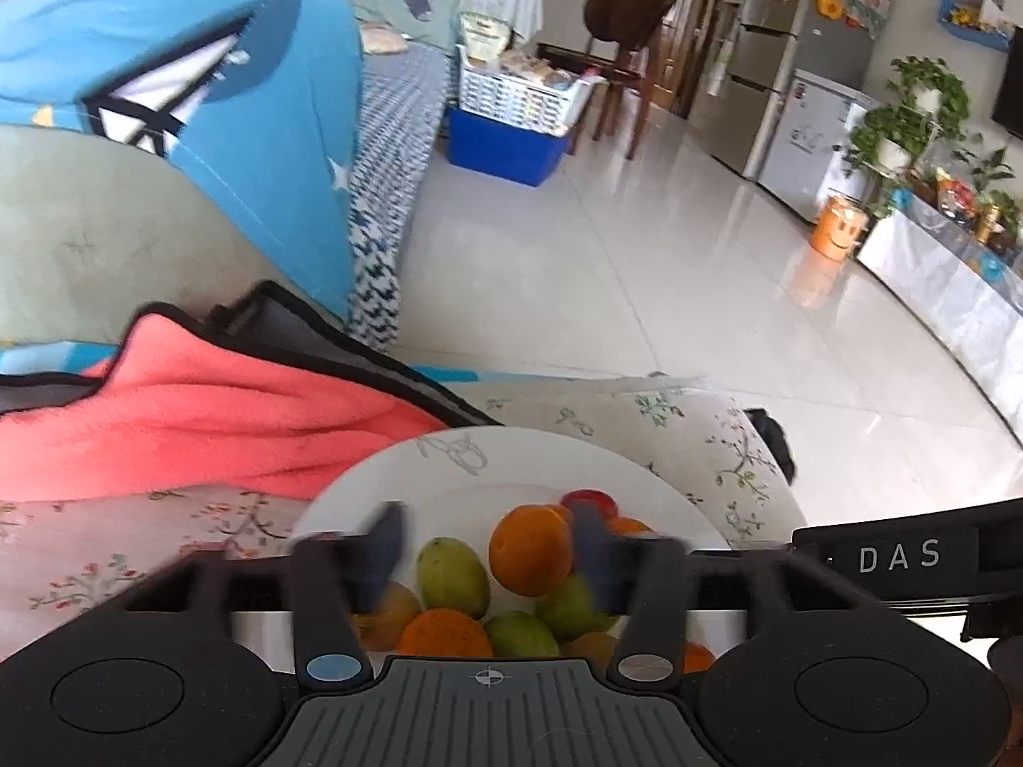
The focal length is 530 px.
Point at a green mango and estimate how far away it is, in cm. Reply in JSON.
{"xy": [453, 575], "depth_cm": 18.3}
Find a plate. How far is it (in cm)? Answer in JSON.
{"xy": [633, 477], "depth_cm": 25.9}
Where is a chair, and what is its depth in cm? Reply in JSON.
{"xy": [622, 35], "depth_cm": 196.4}
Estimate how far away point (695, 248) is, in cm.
150.3
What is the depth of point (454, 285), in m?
1.036
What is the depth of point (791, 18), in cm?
194.8
